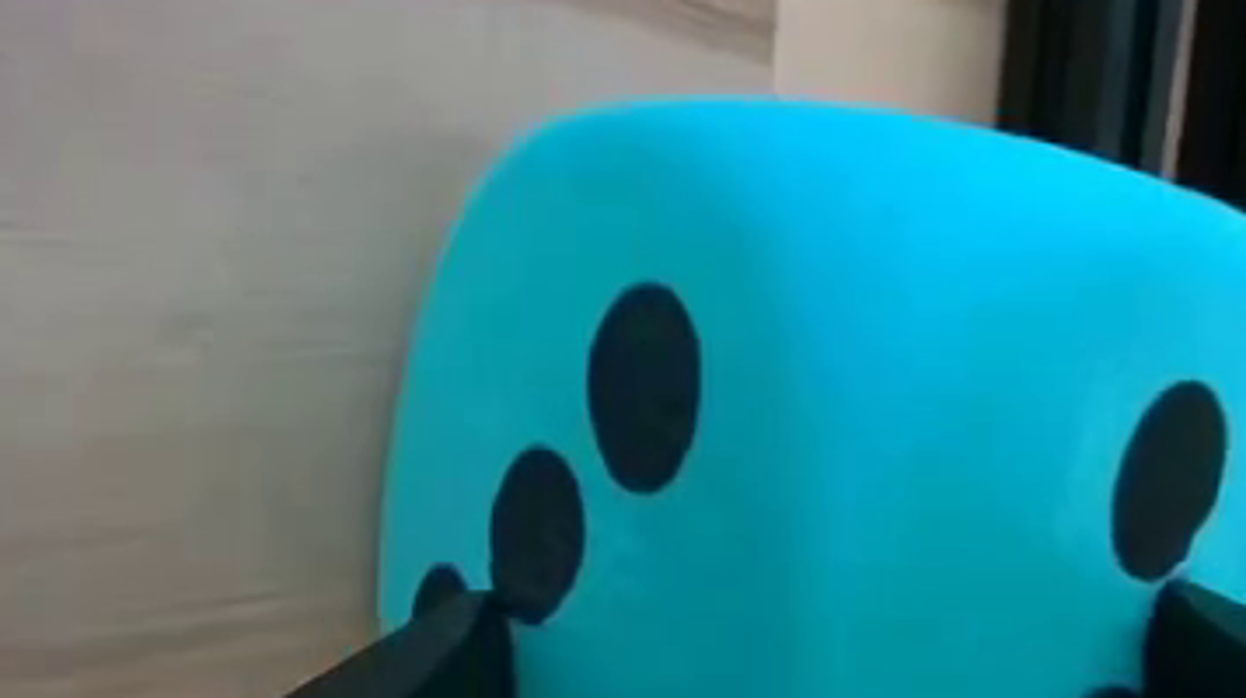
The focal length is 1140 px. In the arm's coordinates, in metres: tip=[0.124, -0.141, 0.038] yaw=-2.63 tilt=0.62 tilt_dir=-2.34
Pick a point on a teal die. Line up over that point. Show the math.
Teal die: at (870, 591)
Where the gripper would land: (848, 650)
Offset right in the image ≈ -0.014 m
Offset up in the image ≈ 0.012 m
Image right, in the arm's axes = (cos(yaw), sin(yaw)) = (cos(-2.63), sin(-2.63)) = (-0.872, -0.490)
Image up, in the arm's axes = (-sin(yaw), cos(yaw)) = (0.490, -0.872)
Move = offset right × image right + offset up × image up = -0.014 × (-0.872, -0.490) + 0.012 × (0.490, -0.872) = (0.018, -0.004) m
New position = tip + move = (0.124, -0.141) + (0.018, -0.004) = (0.142, -0.145) m
Length of the move = √(0.018² + (-0.004)²) = 0.018 m
Lined up before the move (within 0.02 m)? 0.018 < 0.02, so yes
